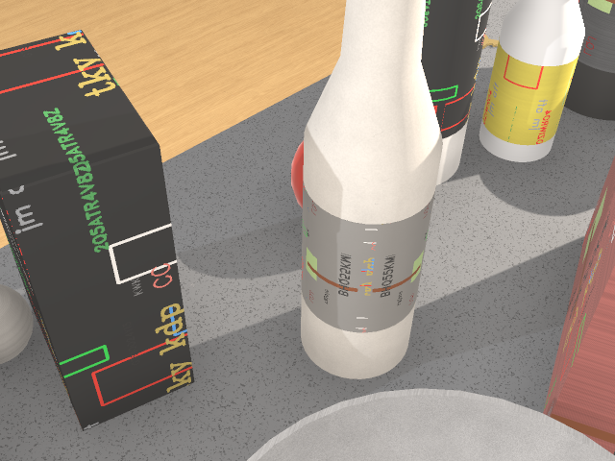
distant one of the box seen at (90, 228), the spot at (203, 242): The spot at (203, 242).
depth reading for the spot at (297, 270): 47.6 centimeters.
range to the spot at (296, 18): 217.3 centimeters.
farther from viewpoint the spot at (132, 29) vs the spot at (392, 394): The spot at (132, 29).
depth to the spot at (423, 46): 45.1 centimeters.
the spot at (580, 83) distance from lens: 57.5 centimeters.
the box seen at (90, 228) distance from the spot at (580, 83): 39.7 centimeters.
